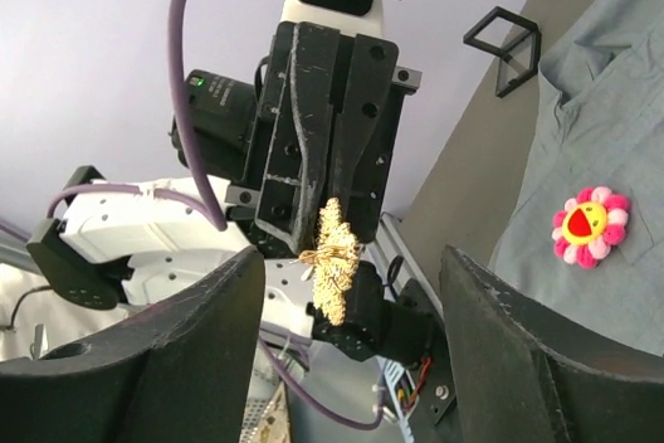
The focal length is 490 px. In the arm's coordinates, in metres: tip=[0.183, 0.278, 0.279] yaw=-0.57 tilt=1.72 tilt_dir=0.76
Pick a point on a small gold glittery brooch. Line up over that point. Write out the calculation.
Small gold glittery brooch: at (335, 258)
Going straight down, the gripper lands at: (352, 253)
Gap right in the image ≈ -0.005 m
Gap up in the image ≈ 0.000 m
Image right, in the arm's axes = (cos(yaw), sin(yaw)) = (cos(-0.57), sin(-0.57)) = (0.842, -0.540)
Image up, in the arm's axes = (-sin(yaw), cos(yaw)) = (0.540, 0.842)
Move = gap right * image right + gap up * image up = -0.005 * (0.842, -0.540) + 0.000 * (0.540, 0.842) = (-0.004, 0.003) m
Goal = tip + move = (0.183, 0.278) + (-0.004, 0.003) = (0.179, 0.281) m
Length of the move = sqrt((-0.004)^2 + 0.003^2) = 0.005 m
Lined up before moving (within 0.02 m)? 0.005 < 0.02, so yes
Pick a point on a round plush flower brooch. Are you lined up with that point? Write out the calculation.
Round plush flower brooch: at (589, 227)
Going straight down, the gripper lands at: (352, 253)
Gap right in the image ≈ -0.029 m, after correcting for the viewing angle (in raw pixels, the point is right of the landing spot)
Gap up in the image ≈ 0.202 m
Image right, in the arm's axes = (cos(yaw), sin(yaw)) = (cos(-0.57), sin(-0.57)) = (0.842, -0.540)
Image up, in the arm's axes = (-sin(yaw), cos(yaw)) = (0.540, 0.842)
Move = gap right * image right + gap up * image up = -0.029 * (0.842, -0.540) + 0.202 * (0.540, 0.842) = (0.085, 0.186) m
Goal = tip + move = (0.183, 0.278) + (0.085, 0.186) = (0.268, 0.464) m
Length of the move = sqrt(0.085^2 + 0.186^2) = 0.205 m
Lined up (within 0.02 m)? 0.205 >= 0.02, so no
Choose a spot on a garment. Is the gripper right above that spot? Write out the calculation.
Garment: at (654, 106)
Going straight down, the gripper lands at: (352, 253)
Gap right in the image ≈ 0.070 m
Gap up in the image ≈ 0.263 m
Image right, in the arm's axes = (cos(yaw), sin(yaw)) = (cos(-0.57), sin(-0.57)) = (0.842, -0.540)
Image up, in the arm's axes = (-sin(yaw), cos(yaw)) = (0.540, 0.842)
Move = gap right * image right + gap up * image up = 0.070 * (0.842, -0.540) + 0.263 * (0.540, 0.842) = (0.201, 0.184) m
Goal = tip + move = (0.183, 0.278) + (0.201, 0.184) = (0.384, 0.462) m
Length of the move = sqrt(0.201^2 + 0.184^2) = 0.273 m
Lined up (within 0.02 m)? 0.273 >= 0.02, so no
